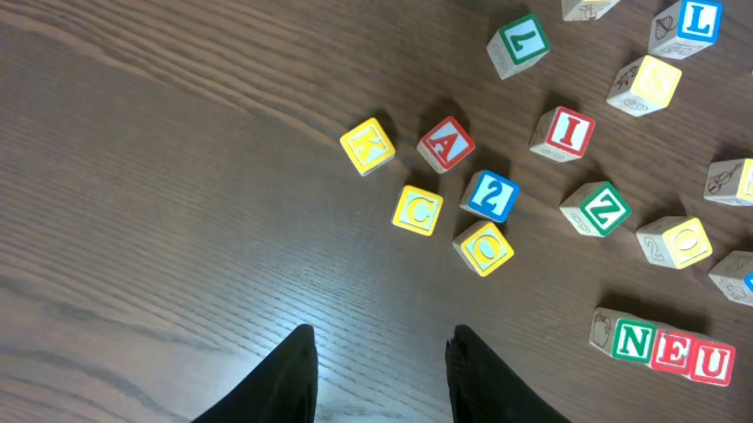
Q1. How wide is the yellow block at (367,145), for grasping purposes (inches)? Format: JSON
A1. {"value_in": 1.2}

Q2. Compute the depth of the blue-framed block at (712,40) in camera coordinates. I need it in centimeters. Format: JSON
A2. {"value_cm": 27.5}

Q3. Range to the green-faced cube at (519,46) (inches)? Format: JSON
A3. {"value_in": 10.7}

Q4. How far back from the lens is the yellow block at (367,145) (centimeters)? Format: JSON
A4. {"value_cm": 27.1}

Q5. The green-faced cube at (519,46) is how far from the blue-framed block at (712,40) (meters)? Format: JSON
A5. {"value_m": 0.141}

